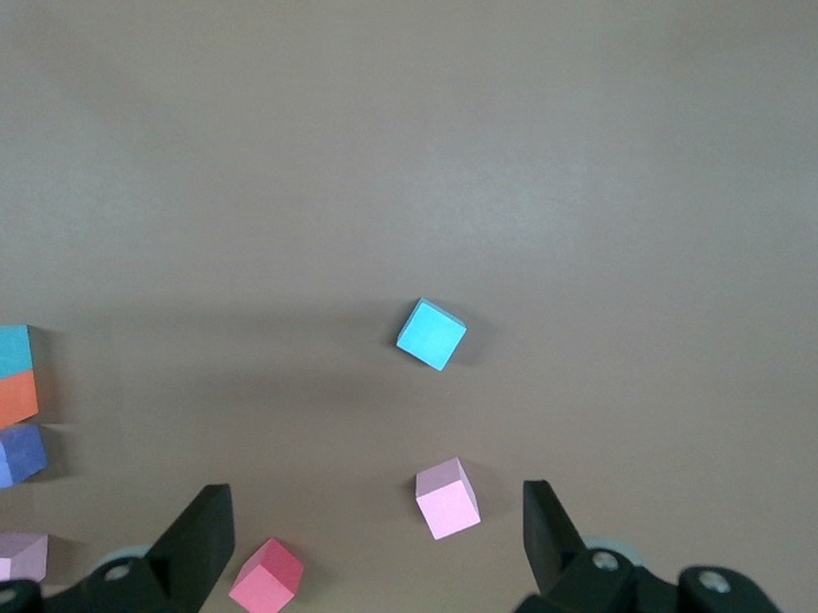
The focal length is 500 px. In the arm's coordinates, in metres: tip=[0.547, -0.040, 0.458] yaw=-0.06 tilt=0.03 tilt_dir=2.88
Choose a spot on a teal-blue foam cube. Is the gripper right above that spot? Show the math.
Teal-blue foam cube: at (432, 332)
Going straight down, the gripper lands at: (410, 321)
Gap right in the image ~ 0.026 m
Gap up in the image ~ -0.012 m
Image right, in the arm's axes = (cos(yaw), sin(yaw)) = (cos(-0.06), sin(-0.06)) = (0.998, -0.060)
Image up, in the arm's axes = (-sin(yaw), cos(yaw)) = (0.060, 0.998)
Move = gap right * image right + gap up * image up = 0.026 * (0.998, -0.060) + (-0.012) * (0.060, 0.998) = (0.025, -0.014) m
Goal = tip + move = (0.547, -0.040) + (0.025, -0.014) = (0.572, -0.054) m
Distance to move = sqrt(0.025**2 + (-0.014)**2) = 0.029 m
Lined up (within 0.02 m)? 0.029 >= 0.02, so no
